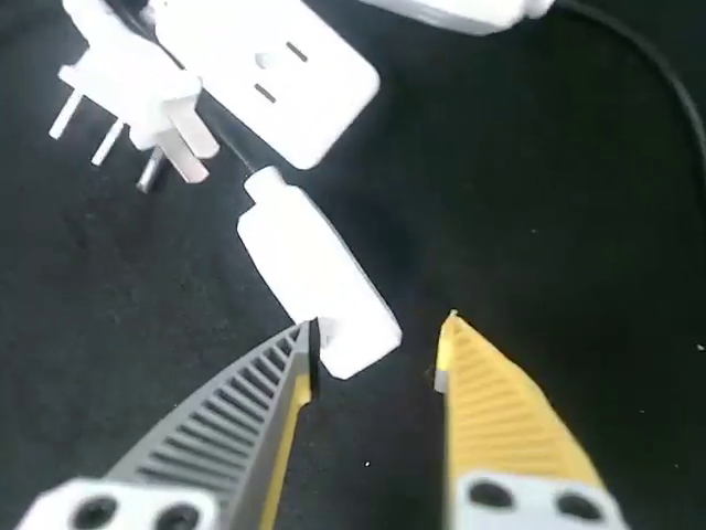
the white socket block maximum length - 6 cm
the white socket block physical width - 2 cm
